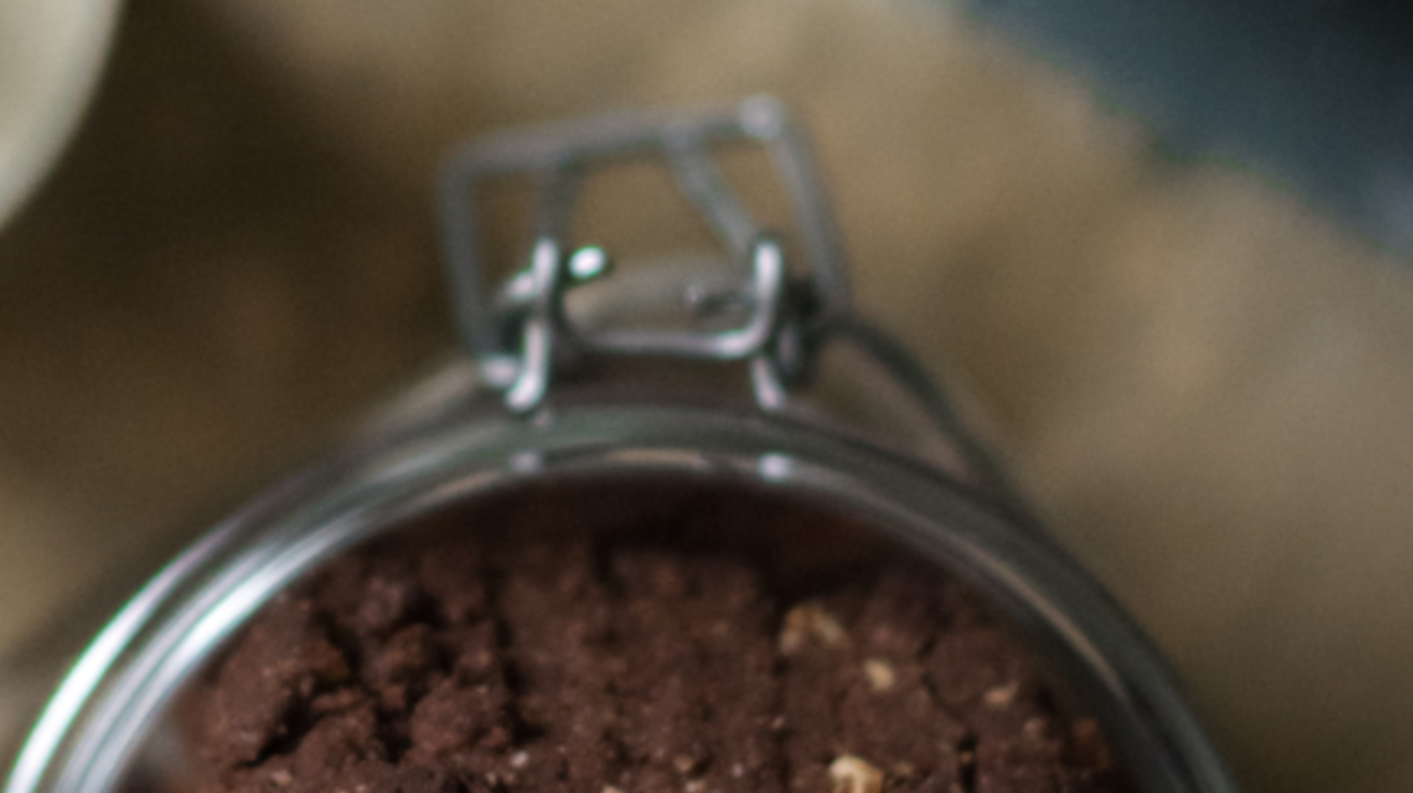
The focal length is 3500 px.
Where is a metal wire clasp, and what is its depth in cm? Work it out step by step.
Position in the image: (706, 305)
Endpoints: (448, 256), (840, 246)
Size in the image = sqrt((840 - 448)^2 + (256 - 246)^2) = 392 px
Physical size ≈ 3.5 cm
Depth = focal length * physical size / size in the image = 3500 * 3.5 / 392 = 31.2 cm
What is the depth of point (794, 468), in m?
0.285
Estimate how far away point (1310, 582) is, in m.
0.358
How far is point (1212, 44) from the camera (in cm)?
36.4
